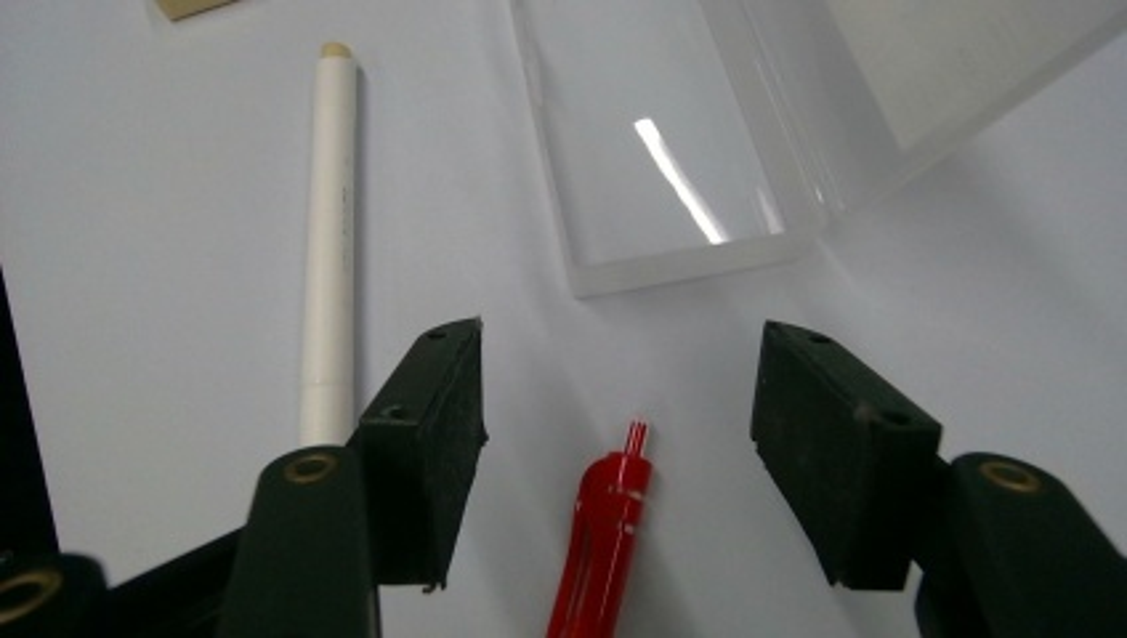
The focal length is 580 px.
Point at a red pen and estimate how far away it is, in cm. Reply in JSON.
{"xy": [604, 532], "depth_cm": 14.0}
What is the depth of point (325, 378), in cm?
15.1
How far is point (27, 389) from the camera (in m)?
0.162
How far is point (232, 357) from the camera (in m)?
0.163
